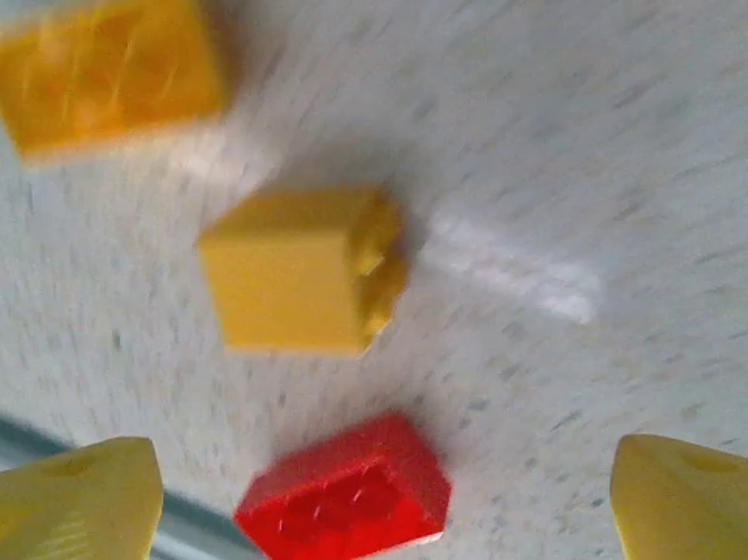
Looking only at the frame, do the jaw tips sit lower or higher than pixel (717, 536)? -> higher
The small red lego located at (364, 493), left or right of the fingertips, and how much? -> left: 0.5cm
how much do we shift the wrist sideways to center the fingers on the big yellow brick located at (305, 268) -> left: 1.8cm
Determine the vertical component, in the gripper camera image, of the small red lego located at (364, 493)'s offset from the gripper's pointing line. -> down: 7.4cm
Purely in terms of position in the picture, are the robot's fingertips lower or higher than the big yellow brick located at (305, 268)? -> lower
